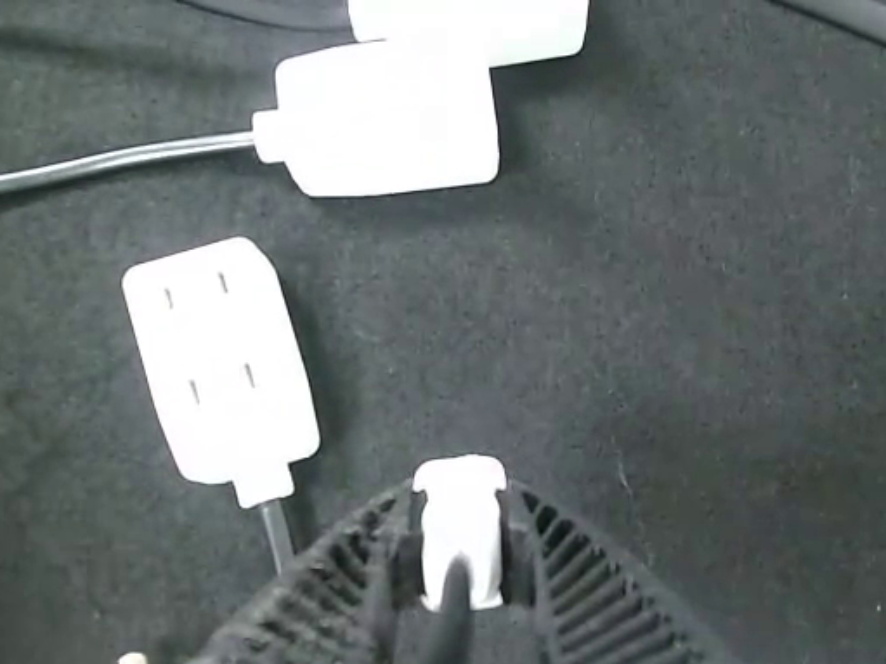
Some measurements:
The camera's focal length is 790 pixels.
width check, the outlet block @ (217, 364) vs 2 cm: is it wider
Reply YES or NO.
YES

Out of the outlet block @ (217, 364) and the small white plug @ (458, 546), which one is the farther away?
Looks like the outlet block.

